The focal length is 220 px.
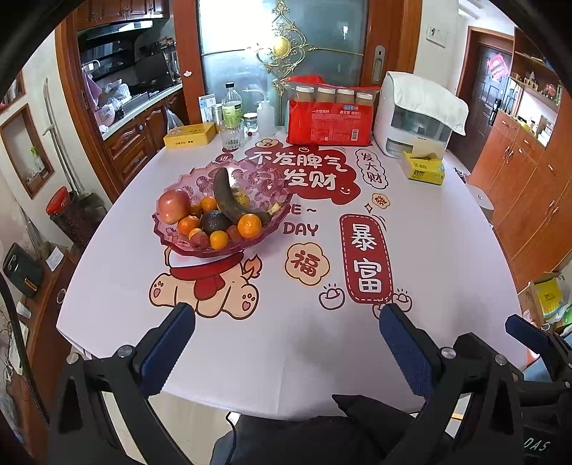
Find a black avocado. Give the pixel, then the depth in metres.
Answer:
(215, 221), 0.381 metres

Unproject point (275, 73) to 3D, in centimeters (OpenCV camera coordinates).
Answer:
(-3.3, -62.0, 63.3)

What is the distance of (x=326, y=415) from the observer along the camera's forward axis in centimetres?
23.6

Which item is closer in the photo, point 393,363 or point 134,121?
point 393,363

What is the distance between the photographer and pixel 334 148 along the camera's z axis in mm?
664

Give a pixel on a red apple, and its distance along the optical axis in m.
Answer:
[174, 206], 0.360 m

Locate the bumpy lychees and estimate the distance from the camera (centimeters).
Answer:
(198, 240), 34.1 centimeters

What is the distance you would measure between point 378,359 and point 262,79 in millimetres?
905

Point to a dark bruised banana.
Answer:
[229, 200]

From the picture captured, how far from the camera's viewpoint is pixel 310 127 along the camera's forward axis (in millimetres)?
612

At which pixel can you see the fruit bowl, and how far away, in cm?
(268, 189), 45.8 cm

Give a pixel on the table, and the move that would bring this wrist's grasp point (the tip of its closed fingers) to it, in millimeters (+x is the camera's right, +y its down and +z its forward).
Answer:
(447, 257), offset (370, -1, 270)

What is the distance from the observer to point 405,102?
18.23 inches

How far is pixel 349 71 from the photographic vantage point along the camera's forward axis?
0.594 metres

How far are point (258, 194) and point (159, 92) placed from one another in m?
2.019

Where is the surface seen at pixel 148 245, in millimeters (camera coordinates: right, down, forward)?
(-298, 5, 417)

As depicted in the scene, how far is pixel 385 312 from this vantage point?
0.339ft

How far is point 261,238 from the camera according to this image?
0.343 metres

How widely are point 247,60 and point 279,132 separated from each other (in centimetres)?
32.1

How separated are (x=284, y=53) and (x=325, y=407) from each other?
3.143ft

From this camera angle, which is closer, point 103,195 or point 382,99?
point 382,99

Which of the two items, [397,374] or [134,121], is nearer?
[397,374]

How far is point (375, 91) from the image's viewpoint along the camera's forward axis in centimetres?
55.0
